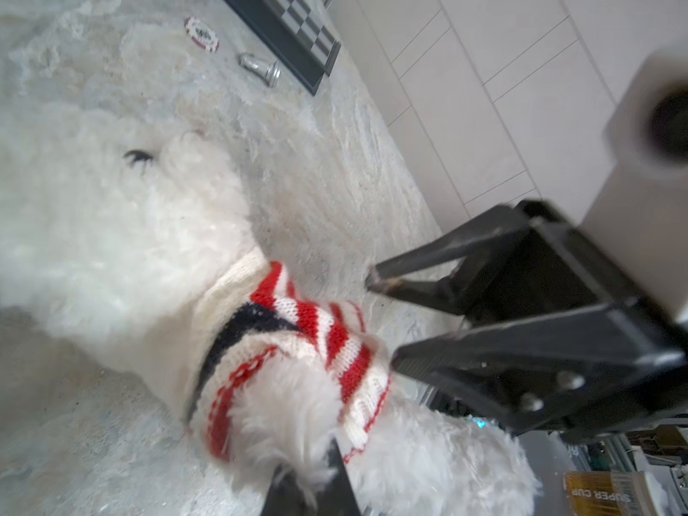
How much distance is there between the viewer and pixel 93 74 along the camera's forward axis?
22.8 centimetres

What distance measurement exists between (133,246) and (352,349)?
0.308 ft

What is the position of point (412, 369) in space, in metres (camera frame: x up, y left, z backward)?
(-0.044, -0.028, -0.123)

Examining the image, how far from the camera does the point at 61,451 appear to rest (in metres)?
0.136

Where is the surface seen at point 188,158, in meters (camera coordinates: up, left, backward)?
(0.037, 0.061, -0.109)

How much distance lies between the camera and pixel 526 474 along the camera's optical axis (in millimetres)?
149

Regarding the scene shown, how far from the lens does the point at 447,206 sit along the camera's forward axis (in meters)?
0.702

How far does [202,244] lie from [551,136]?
66.8 cm

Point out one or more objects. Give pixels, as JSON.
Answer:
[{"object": "red-and-white striped knit sweater", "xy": [313, 330]}]

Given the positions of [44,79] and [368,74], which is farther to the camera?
[368,74]

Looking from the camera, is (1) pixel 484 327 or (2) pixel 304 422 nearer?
(2) pixel 304 422

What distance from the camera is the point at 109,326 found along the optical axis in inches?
3.88

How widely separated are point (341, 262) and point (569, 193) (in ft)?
1.588

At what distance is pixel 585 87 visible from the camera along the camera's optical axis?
0.548 meters

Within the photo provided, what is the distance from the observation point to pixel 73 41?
22.6 cm

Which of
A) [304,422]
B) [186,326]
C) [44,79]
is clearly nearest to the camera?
[304,422]

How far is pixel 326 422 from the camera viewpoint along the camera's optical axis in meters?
0.074

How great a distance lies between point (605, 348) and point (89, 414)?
250 millimetres
